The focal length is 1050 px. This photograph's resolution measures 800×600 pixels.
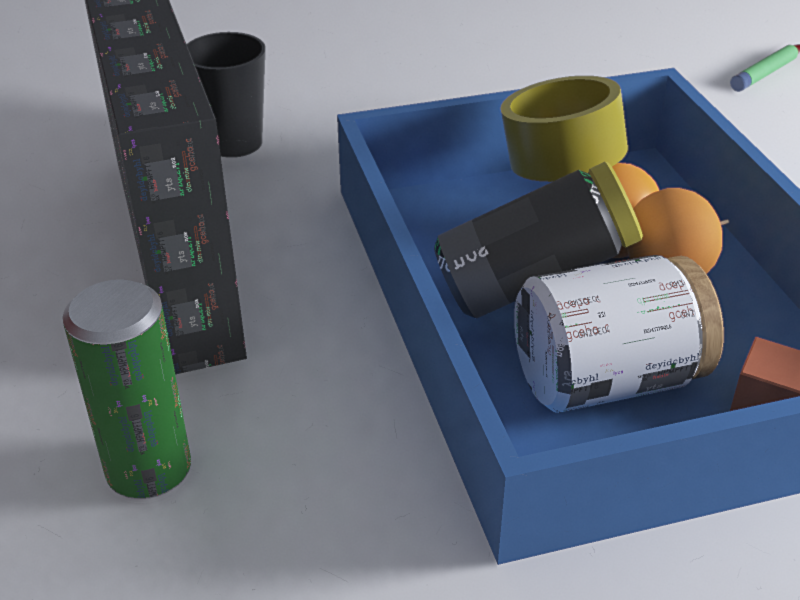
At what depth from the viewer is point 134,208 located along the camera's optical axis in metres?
0.634

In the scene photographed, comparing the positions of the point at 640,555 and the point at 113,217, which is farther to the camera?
the point at 113,217

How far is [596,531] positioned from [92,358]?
0.300 m

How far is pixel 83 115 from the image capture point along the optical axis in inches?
39.51

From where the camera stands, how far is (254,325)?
76.5 centimetres

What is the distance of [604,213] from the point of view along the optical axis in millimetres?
688

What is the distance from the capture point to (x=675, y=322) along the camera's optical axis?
2.123ft

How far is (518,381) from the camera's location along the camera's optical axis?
71.4 centimetres

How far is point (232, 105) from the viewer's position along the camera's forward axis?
904 millimetres

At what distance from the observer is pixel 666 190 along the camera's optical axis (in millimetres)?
737

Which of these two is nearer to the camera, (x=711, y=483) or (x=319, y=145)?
(x=711, y=483)

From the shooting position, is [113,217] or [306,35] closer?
[113,217]

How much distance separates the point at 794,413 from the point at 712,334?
84 mm

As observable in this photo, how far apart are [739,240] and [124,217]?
0.500m

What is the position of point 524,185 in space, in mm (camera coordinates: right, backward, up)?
(107, -901, 98)

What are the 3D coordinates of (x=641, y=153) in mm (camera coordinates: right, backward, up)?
(216, -940, 131)

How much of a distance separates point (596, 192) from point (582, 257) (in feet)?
0.144
